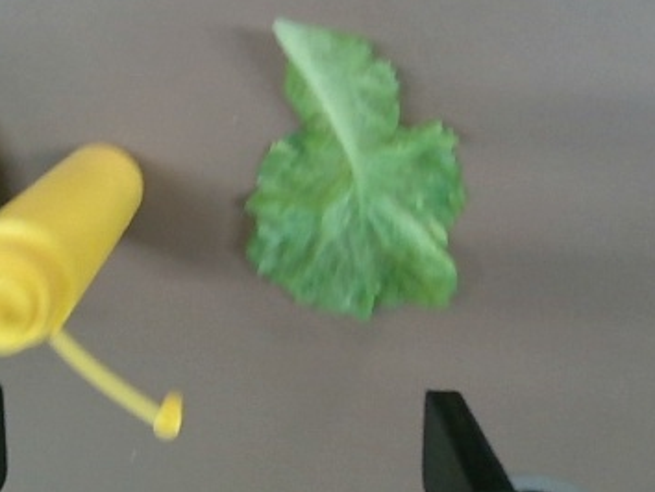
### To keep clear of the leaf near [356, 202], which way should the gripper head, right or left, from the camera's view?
left

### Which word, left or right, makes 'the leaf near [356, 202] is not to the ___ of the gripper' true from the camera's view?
left

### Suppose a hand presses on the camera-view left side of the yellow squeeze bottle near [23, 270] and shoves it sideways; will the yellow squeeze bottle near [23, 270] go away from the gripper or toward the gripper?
toward the gripper

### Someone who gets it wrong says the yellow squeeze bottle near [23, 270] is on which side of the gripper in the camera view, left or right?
right

